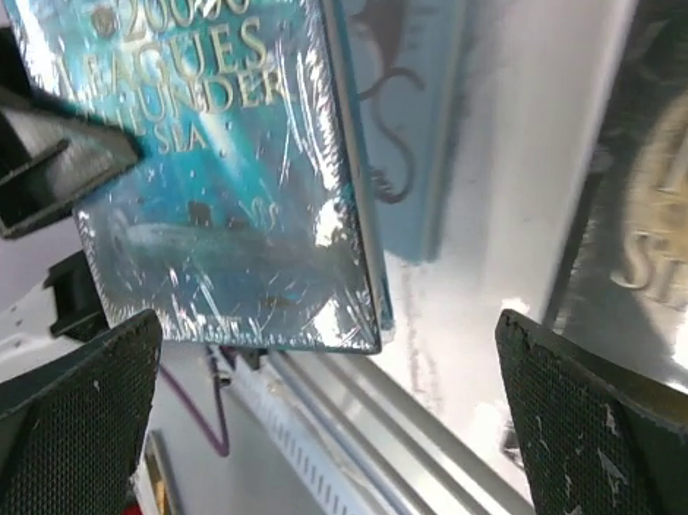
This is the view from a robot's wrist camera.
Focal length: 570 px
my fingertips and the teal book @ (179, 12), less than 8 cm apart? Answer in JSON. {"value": false}
